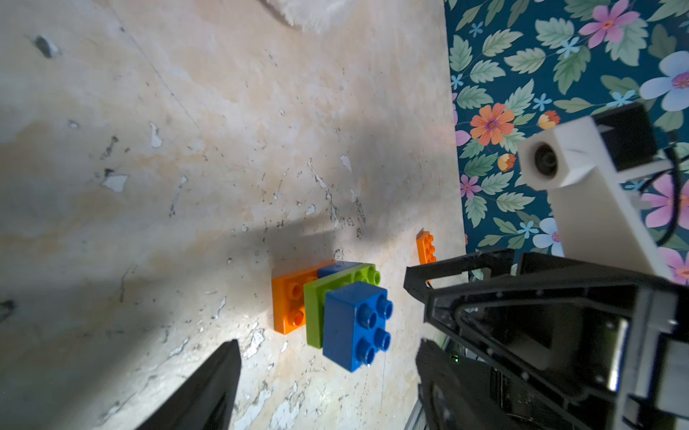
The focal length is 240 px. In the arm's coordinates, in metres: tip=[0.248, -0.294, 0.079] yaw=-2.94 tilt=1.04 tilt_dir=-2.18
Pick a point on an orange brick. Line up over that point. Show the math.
Orange brick: at (288, 285)
Spot straight below the gripper: (243, 325)
Offset right in the image ~ 0.023 m
Offset up in the image ~ 0.019 m
Image right, in the arm's axes = (cos(yaw), sin(yaw)) = (cos(-2.94), sin(-2.94)) = (-0.980, -0.200)
Image up, in the arm's axes = (-sin(yaw), cos(yaw)) = (0.200, -0.980)
Move = offset right * image right + offset up * image up = 0.023 * (-0.980, -0.200) + 0.019 * (0.200, -0.980) = (-0.019, -0.023) m
Target = tip + move = (0.248, -0.294) + (-0.019, -0.023) = (0.229, -0.317) m
Distance to move = sqrt((-0.019)**2 + (-0.023)**2) = 0.030 m
Lined up before the move (within 0.02 m)? 0.030 >= 0.02, so no
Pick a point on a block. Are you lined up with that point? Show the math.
Block: at (357, 305)
Spot straight below the gripper: (243, 325)
Offset right in the image ~ 0.023 m
Offset up in the image ~ 0.013 m
Image right, in the arm's axes = (cos(yaw), sin(yaw)) = (cos(-2.94), sin(-2.94)) = (-0.980, -0.200)
Image up, in the arm's axes = (-sin(yaw), cos(yaw)) = (0.200, -0.980)
Move = offset right * image right + offset up * image up = 0.023 * (-0.980, -0.200) + 0.013 * (0.200, -0.980) = (-0.020, -0.017) m
Target = tip + move = (0.248, -0.294) + (-0.020, -0.017) = (0.228, -0.311) m
Distance to move = sqrt((-0.020)**2 + (-0.017)**2) = 0.026 m
Lined up (within 0.02 m)? 0.026 >= 0.02, so no
